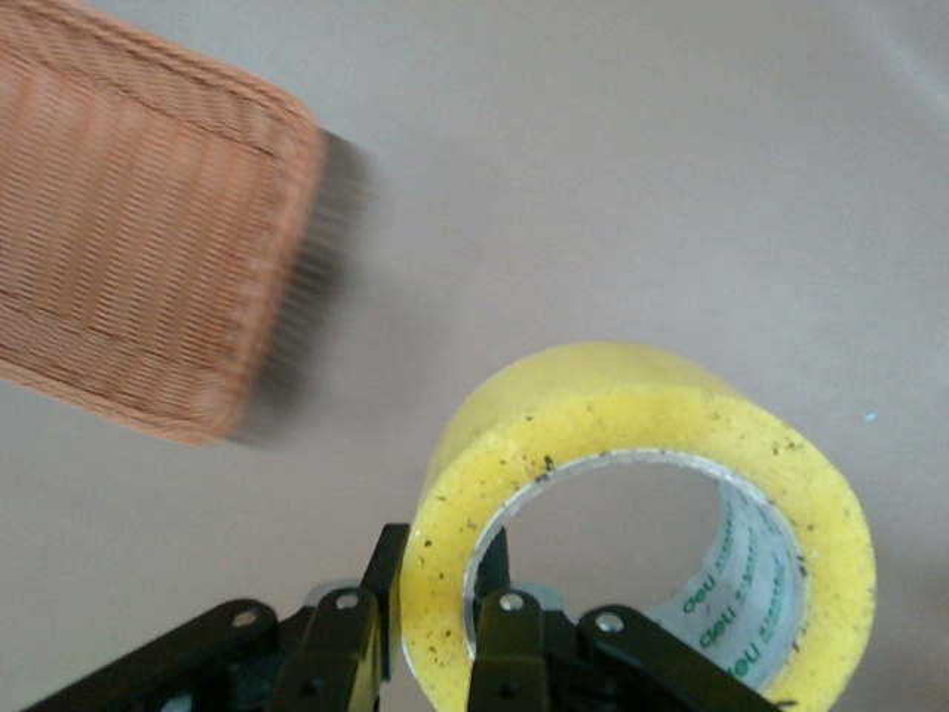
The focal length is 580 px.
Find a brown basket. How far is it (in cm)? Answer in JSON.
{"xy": [159, 169], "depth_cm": 41.8}
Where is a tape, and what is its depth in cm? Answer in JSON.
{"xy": [776, 607], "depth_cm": 14.0}
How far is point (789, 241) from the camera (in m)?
0.44
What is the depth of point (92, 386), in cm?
39.8
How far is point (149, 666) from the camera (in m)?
0.10
